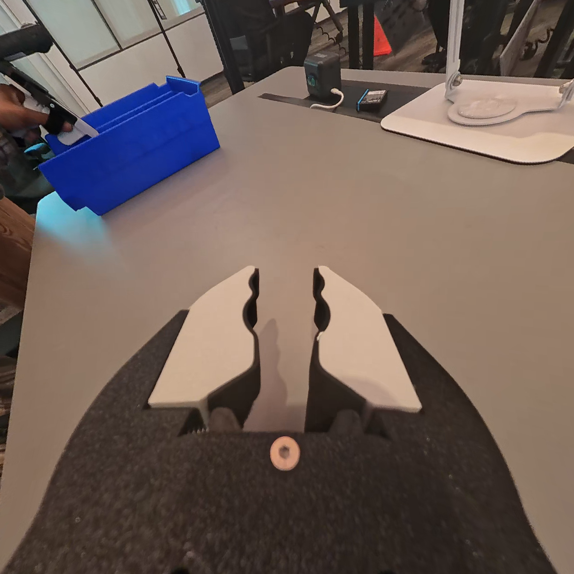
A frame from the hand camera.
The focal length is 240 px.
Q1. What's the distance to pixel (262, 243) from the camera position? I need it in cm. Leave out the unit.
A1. 28.5

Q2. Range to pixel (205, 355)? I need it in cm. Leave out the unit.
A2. 7.5

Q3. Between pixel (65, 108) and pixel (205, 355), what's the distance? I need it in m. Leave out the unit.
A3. 0.642

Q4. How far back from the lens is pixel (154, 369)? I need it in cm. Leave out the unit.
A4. 7.0

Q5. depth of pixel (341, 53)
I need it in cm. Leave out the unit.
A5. 328.8

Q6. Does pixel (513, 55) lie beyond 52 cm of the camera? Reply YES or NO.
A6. YES

